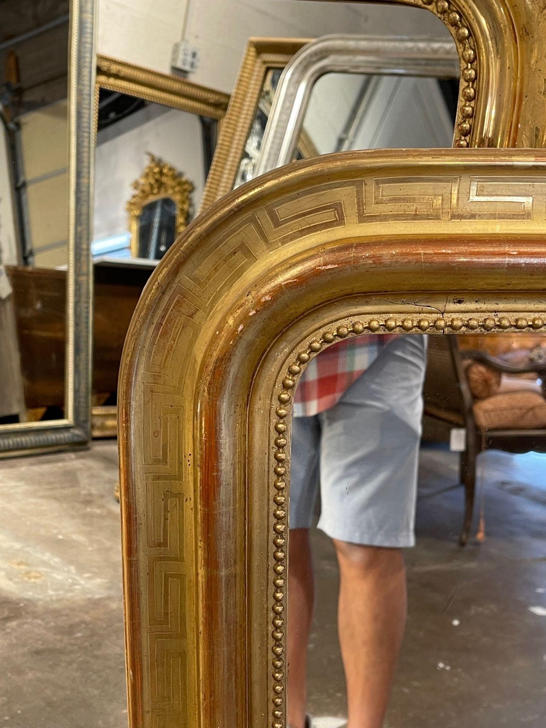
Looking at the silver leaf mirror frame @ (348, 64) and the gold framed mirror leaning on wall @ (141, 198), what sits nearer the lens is the silver leaf mirror frame.
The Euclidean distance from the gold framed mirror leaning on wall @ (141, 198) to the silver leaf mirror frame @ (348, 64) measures 1.25 m.
